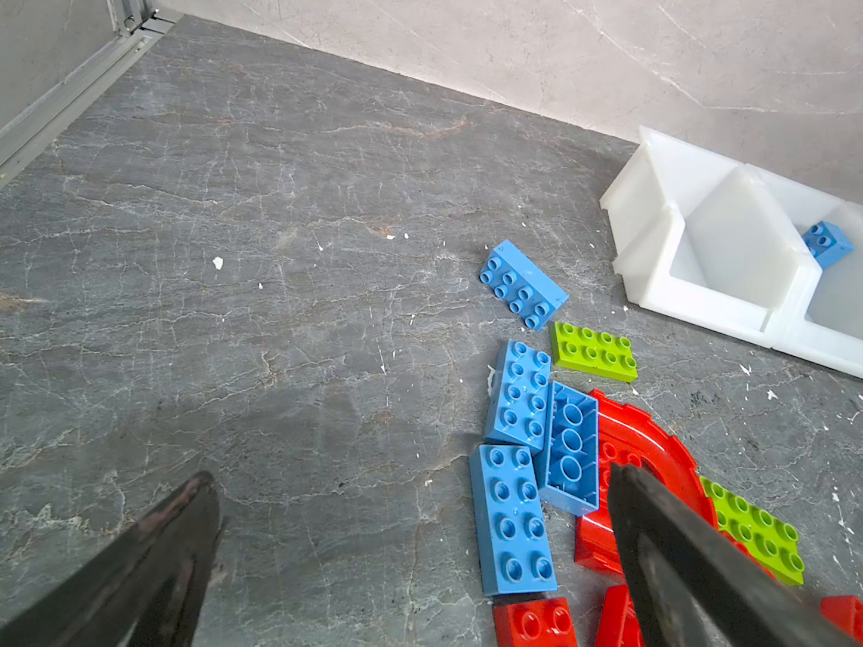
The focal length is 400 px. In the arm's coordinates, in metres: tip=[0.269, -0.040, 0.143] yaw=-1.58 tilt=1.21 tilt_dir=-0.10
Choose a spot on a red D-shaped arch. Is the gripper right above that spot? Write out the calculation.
Red D-shaped arch: at (647, 445)
Where the gripper would land: (350, 584)
Error right in the image ~ 0.187 m
Error up in the image ~ 0.071 m
Image right, in the arm's axes = (cos(yaw), sin(yaw)) = (cos(-1.58), sin(-1.58)) = (-0.009, -1.000)
Image up, in the arm's axes = (-sin(yaw), cos(yaw)) = (1.000, -0.009)
Move = error right * image right + error up * image up = 0.187 * (-0.009, -1.000) + 0.071 * (1.000, -0.009) = (0.069, -0.188) m
Target = tip + move = (0.269, -0.040) + (0.069, -0.188) = (0.338, -0.228) m
Distance to move = sqrt(0.069**2 + (-0.188)**2) = 0.200 m
Lined up (within 0.02 m)? 0.200 >= 0.02, so no
